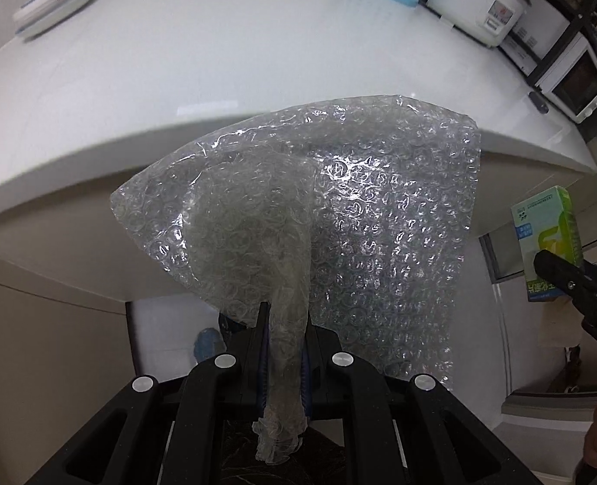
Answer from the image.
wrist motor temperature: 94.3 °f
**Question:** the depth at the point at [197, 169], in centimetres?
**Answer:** Roughly 13.5 cm.

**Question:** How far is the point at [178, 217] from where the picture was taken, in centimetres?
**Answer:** 13.0 cm from the camera.

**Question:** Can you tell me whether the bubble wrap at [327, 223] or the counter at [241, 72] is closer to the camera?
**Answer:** It's the bubble wrap.

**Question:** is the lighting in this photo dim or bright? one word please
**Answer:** dim

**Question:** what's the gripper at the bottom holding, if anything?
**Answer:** it's holding a sheet of clear bubble wrap.

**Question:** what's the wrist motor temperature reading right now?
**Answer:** 94.3 °f

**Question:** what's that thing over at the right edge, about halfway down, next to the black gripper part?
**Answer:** it's a small green and white box.

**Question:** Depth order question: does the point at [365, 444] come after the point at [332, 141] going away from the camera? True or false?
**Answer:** False.

